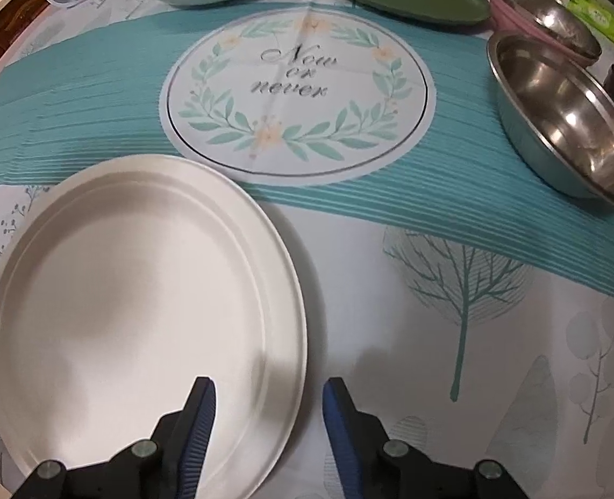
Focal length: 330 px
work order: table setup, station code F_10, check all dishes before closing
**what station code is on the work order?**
F_10

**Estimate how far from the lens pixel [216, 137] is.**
~20.2 centimetres.

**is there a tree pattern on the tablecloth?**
yes, there is

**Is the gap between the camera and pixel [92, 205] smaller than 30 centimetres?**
Yes.

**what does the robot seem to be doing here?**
probably handling dishes on a table

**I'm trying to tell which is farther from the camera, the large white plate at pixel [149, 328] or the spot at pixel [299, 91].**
The spot at pixel [299, 91].

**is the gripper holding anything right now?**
it doesn't seem to be holding anything, its fingers are open.

